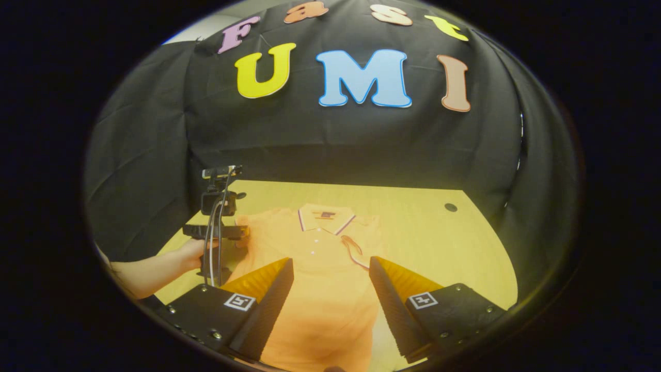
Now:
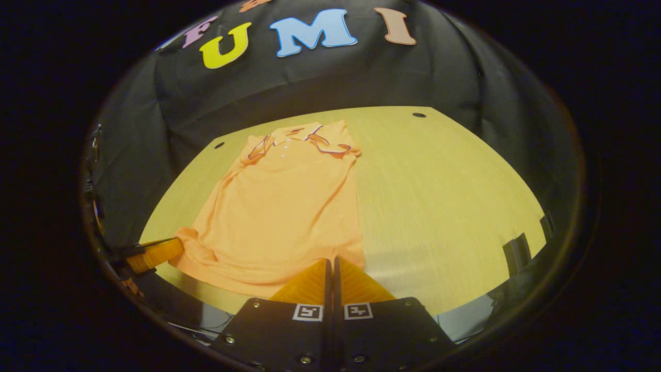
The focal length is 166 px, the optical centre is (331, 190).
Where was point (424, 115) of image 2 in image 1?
[456, 208]
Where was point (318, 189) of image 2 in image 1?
[344, 307]
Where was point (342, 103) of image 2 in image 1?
[377, 178]
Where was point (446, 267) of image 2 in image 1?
out of view
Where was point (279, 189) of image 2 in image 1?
[307, 297]
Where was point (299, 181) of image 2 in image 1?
[327, 294]
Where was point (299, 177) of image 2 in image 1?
[327, 289]
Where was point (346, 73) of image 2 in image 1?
[390, 144]
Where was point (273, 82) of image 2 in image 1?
[310, 138]
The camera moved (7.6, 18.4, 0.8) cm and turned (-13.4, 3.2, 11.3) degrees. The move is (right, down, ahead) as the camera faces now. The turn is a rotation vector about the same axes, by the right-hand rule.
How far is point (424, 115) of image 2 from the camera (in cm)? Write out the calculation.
Same point in image 1: (456, 208)
Lens distortion: too large to triangulate
Depth ≈ 48.8 cm
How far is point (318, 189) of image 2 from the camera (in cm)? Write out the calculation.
Same point in image 1: (344, 307)
Lens distortion: too large to triangulate
Depth ≈ 28.7 cm
